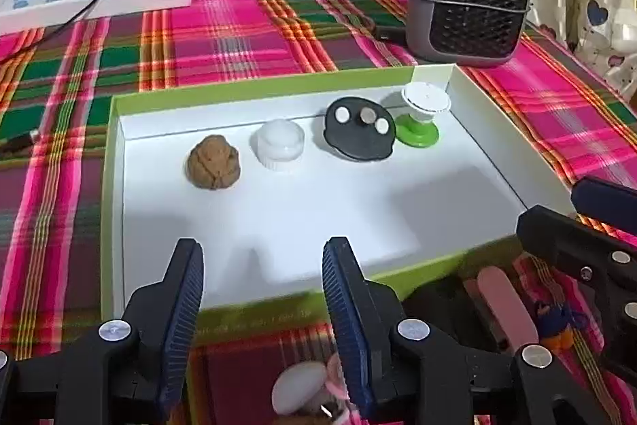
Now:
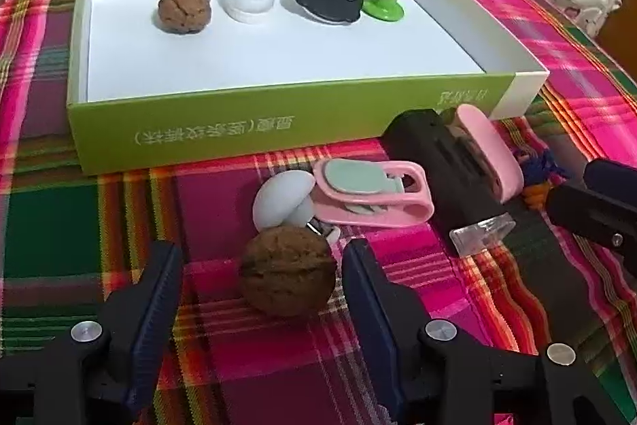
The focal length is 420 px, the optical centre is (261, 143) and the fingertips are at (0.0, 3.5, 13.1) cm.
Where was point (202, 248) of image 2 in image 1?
[228, 423]
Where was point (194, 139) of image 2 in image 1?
[223, 324]
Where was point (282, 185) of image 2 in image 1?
[298, 378]
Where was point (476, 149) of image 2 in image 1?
[491, 322]
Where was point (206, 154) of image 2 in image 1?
[233, 338]
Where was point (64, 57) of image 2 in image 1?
[100, 216]
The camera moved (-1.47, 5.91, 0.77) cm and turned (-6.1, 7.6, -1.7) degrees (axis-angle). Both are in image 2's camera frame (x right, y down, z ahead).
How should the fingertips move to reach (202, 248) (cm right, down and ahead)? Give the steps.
In image 1: (228, 423)
Lens distortion: too large to triangulate
Estimated depth ~ 13.9 cm
Right of the camera = (x - centre x) * depth / focal length = (202 - 261) * 13.9 / 420 = -2.0 cm
Down from the camera = (y - centre y) * depth / focal length = (248 - 143) * 13.9 / 420 = 3.5 cm
From the fingertips = (right, down, depth) - fingertips = (-2.0, 3.5, 13.9) - (0.0, 3.5, 13.1) = (-2.0, 0.0, 0.8) cm
Would the fingertips close on that exact spot? maybe
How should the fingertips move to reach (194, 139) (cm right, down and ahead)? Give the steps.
In image 1: (223, 324)
Lens distortion: too large to triangulate
Estimated depth ~ 15.0 cm
Right of the camera = (x - centre x) * depth / focal length = (194 - 261) * 15.0 / 420 = -2.4 cm
Down from the camera = (y - centre y) * depth / focal length = (139 - 143) * 15.0 / 420 = -0.1 cm
From the fingertips = (right, down, depth) - fingertips = (-2.4, -0.1, 15.0) - (0.0, 3.5, 13.1) = (-2.4, -3.6, 1.9) cm
Would the fingertips close on that exact spot? no
